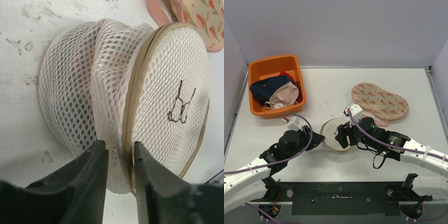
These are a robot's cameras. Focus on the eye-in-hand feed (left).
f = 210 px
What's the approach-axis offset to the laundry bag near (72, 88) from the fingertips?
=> Around 4.8 cm.
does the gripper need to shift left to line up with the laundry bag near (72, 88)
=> Yes.
